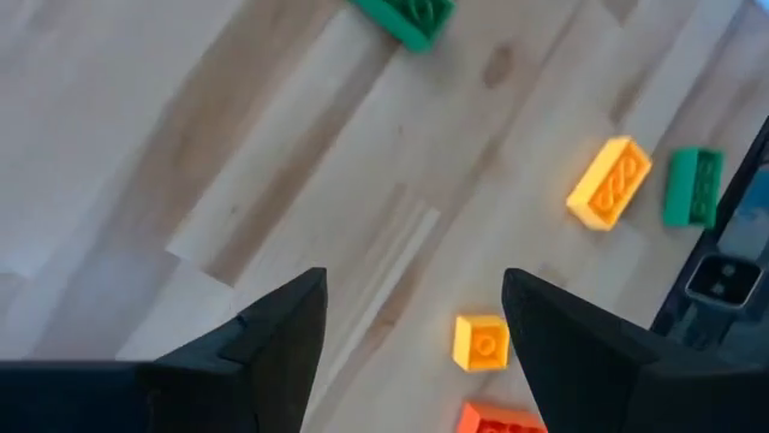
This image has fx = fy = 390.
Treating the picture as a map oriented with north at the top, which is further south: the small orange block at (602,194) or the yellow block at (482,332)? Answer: The yellow block
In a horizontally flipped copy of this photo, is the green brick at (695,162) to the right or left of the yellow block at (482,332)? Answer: Left
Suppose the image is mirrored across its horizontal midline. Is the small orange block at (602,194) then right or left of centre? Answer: Right
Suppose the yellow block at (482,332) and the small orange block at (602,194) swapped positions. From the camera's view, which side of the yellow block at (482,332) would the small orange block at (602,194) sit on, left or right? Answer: Left
